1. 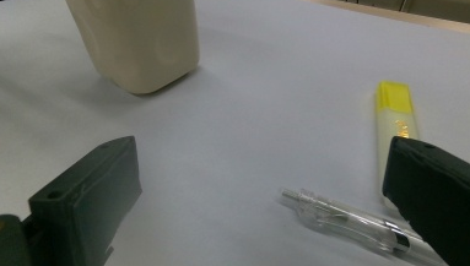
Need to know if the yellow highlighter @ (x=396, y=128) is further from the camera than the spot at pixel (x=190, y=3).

no

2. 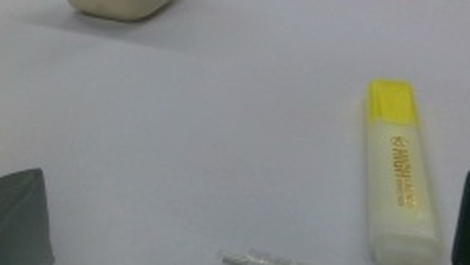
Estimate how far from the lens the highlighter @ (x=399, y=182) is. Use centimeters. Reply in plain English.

About 18.1 cm from the camera.

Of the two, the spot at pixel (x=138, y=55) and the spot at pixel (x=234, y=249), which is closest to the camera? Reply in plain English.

The nearer one is the spot at pixel (x=234, y=249).

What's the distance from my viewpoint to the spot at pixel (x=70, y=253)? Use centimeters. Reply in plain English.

16.9 cm or so.

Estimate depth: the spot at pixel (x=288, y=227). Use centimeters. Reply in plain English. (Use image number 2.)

The depth is 18.0 cm.

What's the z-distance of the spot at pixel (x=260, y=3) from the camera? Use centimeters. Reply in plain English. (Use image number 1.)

Approximately 39.9 cm.

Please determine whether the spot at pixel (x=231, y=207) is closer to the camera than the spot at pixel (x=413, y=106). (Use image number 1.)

yes

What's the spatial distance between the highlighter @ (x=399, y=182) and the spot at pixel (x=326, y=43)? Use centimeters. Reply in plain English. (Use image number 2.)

15.3 cm or so.

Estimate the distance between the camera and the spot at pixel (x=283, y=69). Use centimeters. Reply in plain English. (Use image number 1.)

The camera is 26.0 cm from the spot at pixel (x=283, y=69).

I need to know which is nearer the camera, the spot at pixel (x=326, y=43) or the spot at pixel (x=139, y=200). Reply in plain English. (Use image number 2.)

The spot at pixel (x=139, y=200).

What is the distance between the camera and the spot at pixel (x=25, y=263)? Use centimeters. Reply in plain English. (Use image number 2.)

About 7.3 cm.

